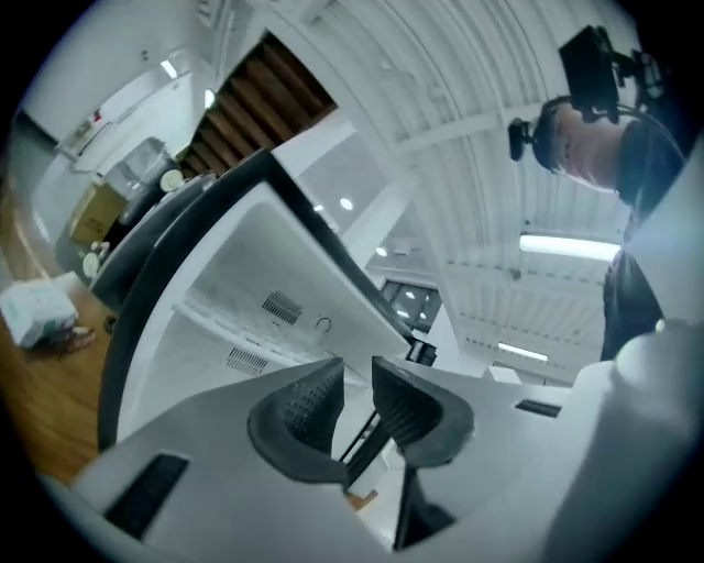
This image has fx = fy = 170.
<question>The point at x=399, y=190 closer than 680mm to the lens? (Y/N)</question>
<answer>N</answer>
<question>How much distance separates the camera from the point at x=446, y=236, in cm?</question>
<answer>217.0cm</answer>
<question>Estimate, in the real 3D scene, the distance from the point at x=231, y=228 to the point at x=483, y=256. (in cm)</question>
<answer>270.6cm</answer>
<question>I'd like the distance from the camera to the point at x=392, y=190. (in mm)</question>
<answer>1512mm</answer>
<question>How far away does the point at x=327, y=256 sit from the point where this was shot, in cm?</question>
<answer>16.3cm</answer>
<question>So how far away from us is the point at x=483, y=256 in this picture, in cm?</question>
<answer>199.5cm</answer>
